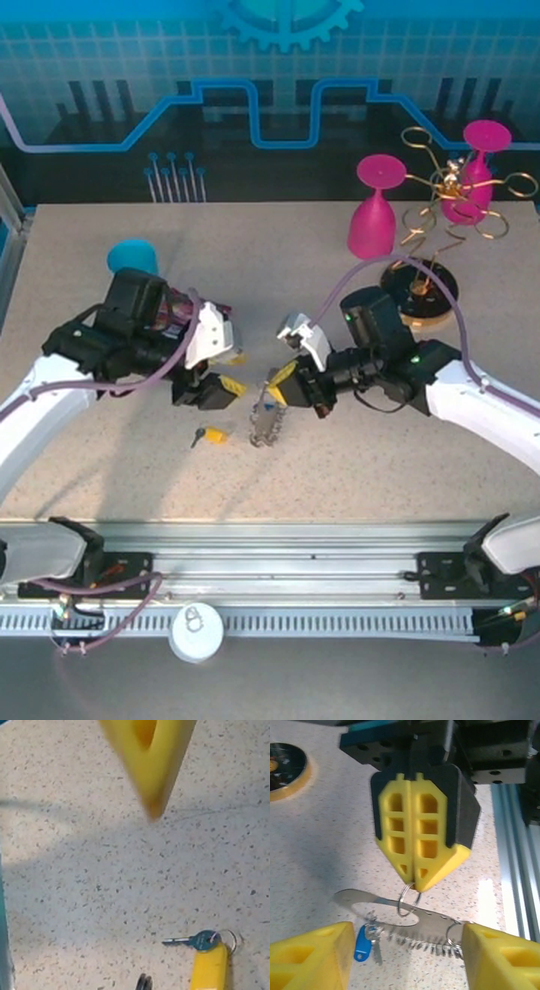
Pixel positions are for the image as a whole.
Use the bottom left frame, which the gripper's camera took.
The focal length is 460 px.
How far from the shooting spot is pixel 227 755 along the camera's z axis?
1.321 ft

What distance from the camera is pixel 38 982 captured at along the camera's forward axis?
0.34 meters

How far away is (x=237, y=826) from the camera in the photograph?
0.35 metres

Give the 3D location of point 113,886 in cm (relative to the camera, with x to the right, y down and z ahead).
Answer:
(-1.7, 2.5, 36.6)

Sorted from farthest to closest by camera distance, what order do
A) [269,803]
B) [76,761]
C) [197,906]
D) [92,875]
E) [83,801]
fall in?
[76,761], [83,801], [92,875], [269,803], [197,906]

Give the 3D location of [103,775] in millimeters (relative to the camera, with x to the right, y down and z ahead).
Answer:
(-30, -75, 452)

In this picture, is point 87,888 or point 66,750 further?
point 66,750

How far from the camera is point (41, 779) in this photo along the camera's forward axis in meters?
0.49

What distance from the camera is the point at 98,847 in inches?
15.65

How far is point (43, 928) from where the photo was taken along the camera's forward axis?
36.8 centimetres

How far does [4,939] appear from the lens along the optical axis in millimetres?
380

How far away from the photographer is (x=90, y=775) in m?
0.46

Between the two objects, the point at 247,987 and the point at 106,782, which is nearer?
the point at 247,987

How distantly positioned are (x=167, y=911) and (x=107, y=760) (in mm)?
194

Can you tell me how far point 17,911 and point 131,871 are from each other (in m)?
0.11

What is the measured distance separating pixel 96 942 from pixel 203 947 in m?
0.08

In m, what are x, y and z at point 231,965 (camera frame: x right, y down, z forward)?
(0.062, 0.071, 0.289)

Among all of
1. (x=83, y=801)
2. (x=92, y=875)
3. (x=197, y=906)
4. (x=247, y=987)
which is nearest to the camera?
(x=247, y=987)

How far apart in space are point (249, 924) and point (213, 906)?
3.0cm

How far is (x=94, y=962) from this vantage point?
0.33m

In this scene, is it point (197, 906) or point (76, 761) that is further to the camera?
point (76, 761)

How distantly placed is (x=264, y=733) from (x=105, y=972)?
0.789 feet

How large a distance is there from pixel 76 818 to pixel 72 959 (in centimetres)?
14.6
